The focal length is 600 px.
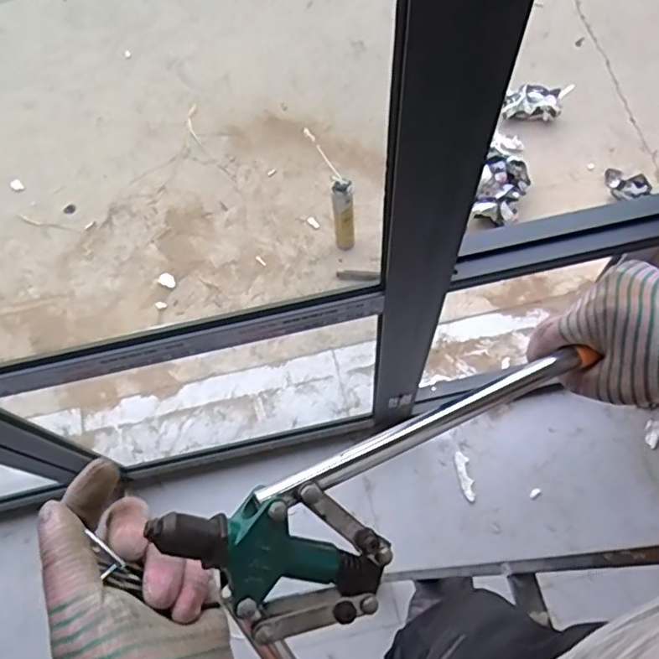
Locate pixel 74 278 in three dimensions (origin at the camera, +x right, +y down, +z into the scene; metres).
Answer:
(-0.866, -0.172, 2.043)

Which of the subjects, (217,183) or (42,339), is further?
(217,183)

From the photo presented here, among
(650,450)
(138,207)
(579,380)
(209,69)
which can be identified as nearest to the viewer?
(579,380)

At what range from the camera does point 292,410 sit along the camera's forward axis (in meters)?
1.819

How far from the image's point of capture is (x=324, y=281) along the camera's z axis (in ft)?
6.491

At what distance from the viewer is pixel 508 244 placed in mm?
994

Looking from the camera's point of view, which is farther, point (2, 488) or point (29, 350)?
point (29, 350)

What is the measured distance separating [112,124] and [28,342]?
908 millimetres

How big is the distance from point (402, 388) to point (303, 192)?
3.019 ft

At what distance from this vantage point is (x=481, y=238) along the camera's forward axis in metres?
1.009

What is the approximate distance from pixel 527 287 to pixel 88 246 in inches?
58.51

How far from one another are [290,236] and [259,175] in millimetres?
277

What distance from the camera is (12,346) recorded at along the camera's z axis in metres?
1.927

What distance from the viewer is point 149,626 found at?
0.310 m

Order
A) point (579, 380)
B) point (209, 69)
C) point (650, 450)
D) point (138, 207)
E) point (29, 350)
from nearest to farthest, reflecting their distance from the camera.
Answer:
point (579, 380) → point (650, 450) → point (29, 350) → point (138, 207) → point (209, 69)

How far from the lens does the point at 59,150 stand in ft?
7.433

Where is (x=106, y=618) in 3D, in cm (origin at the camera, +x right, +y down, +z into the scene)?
(-11.2, 14.4, 30.1)

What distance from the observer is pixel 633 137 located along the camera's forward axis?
7.149 ft

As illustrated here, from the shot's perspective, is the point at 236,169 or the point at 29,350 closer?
the point at 29,350

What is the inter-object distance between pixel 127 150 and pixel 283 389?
1126 mm

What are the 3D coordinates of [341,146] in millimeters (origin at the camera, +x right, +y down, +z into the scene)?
(43, -644, 2119)

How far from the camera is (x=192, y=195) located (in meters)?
2.143

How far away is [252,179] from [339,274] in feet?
1.660
